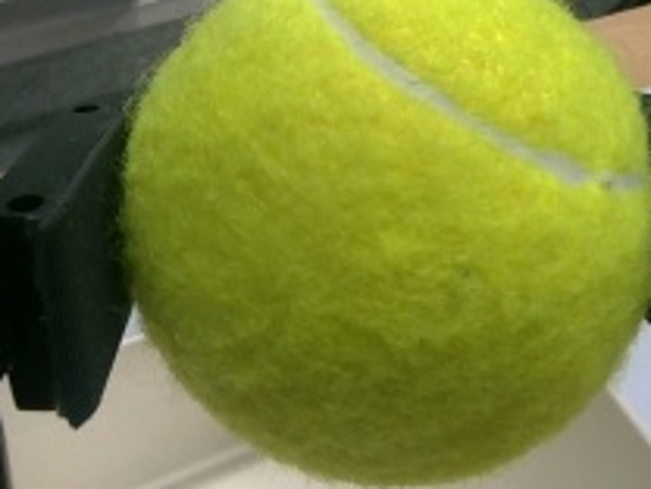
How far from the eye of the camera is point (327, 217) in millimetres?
69

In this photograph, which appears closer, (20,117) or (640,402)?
(640,402)

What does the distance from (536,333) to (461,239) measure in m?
0.013

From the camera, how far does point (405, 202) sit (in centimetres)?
6.8

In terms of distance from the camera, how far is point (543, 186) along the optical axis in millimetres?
69

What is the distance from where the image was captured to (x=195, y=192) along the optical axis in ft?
0.251

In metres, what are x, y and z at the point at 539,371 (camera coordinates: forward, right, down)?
(0.074, 0.023, 0.014)

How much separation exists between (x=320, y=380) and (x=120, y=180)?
0.040 m

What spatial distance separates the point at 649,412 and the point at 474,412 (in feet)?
0.878

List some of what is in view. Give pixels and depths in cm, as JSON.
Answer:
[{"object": "held tennis ball", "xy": [389, 208], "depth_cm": 6.8}]

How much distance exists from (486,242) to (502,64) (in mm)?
19

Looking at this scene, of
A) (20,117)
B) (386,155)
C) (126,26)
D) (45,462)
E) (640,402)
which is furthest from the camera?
(126,26)

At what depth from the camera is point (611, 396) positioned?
0.156m

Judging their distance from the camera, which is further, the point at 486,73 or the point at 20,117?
the point at 20,117

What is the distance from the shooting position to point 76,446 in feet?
0.826

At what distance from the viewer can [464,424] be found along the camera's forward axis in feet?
0.250

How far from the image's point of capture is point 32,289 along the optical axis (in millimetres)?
77

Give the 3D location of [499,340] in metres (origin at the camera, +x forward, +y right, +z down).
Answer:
(0.071, 0.018, 0.010)
